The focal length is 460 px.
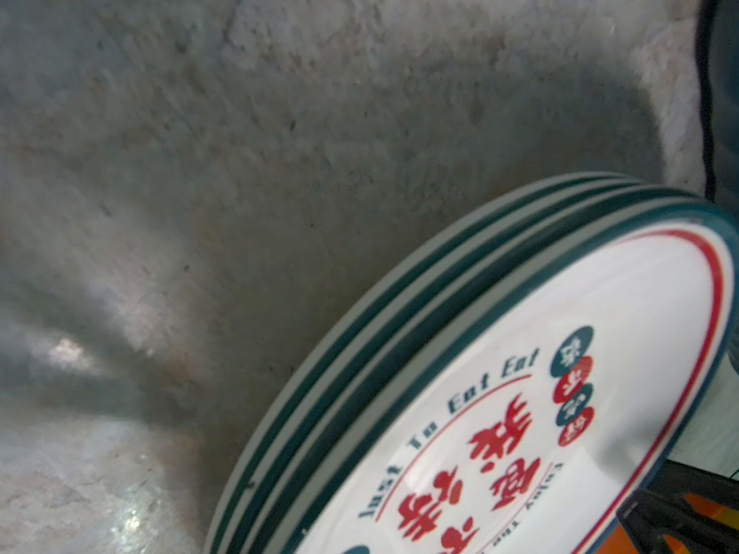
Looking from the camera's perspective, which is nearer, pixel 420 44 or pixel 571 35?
pixel 420 44

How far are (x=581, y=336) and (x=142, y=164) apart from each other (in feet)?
0.434

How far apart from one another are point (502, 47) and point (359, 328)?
0.241 feet

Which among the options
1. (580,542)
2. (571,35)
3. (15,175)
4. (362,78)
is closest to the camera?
(15,175)

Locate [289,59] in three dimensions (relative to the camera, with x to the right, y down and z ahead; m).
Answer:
(-0.016, -0.038, 0.089)

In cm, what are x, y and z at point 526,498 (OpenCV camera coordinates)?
(6.3, 8.6, 19.0)

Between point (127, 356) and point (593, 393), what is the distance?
0.160 metres

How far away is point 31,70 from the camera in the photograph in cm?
6.6

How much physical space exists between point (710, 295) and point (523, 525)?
110 mm

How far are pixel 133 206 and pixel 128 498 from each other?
0.235ft

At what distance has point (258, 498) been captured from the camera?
0.285ft

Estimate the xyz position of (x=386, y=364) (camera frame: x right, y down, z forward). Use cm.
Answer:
(0.3, 1.6, 8.6)

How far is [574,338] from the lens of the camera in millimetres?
149

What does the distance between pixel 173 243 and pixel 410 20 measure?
0.214 feet

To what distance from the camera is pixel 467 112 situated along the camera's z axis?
0.121m

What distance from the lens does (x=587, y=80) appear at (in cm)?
14.2

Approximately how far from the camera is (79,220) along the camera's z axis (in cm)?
7.7

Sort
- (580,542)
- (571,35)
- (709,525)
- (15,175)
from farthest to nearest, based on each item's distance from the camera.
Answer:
1. (580,542)
2. (709,525)
3. (571,35)
4. (15,175)

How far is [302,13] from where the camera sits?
0.286 feet

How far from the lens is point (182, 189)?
0.086 metres

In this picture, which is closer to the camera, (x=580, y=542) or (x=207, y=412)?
(x=207, y=412)

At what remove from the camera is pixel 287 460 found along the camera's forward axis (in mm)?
87

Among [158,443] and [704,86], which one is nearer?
[158,443]
